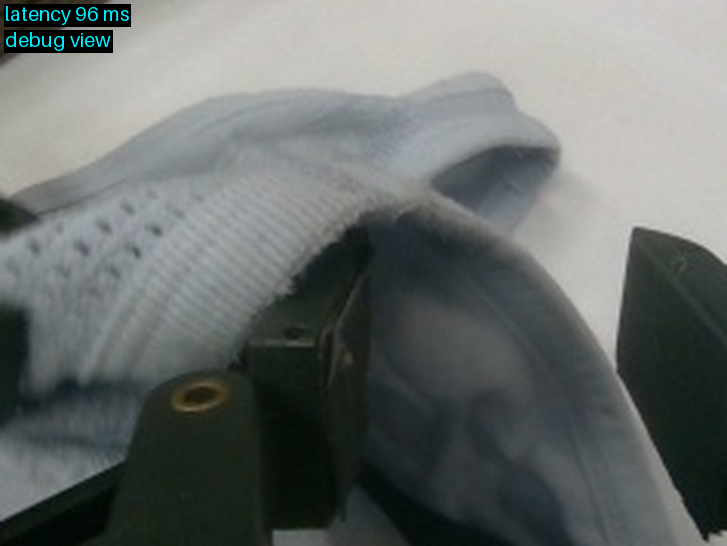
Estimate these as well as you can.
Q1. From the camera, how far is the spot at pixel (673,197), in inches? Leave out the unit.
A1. 9.4

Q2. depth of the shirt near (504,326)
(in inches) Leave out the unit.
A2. 4.6

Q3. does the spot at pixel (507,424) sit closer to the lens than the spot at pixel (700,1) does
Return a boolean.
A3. True

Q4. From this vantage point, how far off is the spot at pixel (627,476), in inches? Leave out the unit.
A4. 4.6

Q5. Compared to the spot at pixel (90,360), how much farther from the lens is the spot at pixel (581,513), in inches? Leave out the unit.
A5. 1.6

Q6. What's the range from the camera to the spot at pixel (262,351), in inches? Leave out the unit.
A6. 2.9

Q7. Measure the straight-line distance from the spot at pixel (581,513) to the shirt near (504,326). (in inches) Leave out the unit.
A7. 1.6

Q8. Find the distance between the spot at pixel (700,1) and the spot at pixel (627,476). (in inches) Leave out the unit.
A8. 11.0

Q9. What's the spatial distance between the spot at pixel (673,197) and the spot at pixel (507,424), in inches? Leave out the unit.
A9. 6.0

